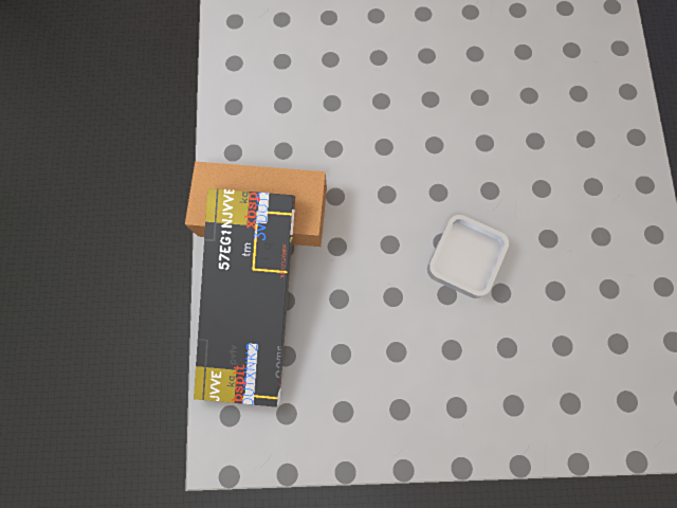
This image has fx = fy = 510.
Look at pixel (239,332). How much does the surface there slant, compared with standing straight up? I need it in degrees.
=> 74
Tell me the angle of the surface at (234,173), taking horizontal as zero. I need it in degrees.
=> 0
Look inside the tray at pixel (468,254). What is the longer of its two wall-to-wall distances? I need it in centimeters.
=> 6.3
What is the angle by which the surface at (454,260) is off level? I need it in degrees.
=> 0
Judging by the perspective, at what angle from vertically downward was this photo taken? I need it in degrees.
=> 13
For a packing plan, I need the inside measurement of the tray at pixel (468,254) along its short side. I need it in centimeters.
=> 5.6
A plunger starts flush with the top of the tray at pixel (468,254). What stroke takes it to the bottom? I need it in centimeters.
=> 1.3
